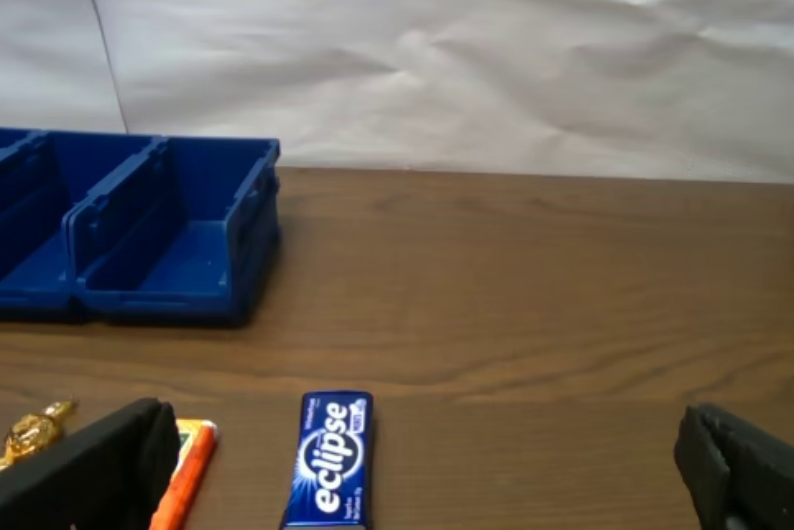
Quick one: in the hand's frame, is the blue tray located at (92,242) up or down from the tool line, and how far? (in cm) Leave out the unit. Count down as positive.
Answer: 9.4
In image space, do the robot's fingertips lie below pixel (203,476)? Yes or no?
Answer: No
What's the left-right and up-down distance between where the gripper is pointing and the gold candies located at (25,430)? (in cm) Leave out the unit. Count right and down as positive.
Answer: [-21.2, 14.3]
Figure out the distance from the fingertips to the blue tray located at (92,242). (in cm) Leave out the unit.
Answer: 33.5
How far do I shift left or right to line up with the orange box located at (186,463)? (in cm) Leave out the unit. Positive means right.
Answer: -4.1
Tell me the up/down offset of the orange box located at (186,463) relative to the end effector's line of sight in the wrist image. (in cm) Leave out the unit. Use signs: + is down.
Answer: 0.2
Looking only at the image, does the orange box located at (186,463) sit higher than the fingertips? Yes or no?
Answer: No
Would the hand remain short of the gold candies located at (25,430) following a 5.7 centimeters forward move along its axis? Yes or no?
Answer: Yes
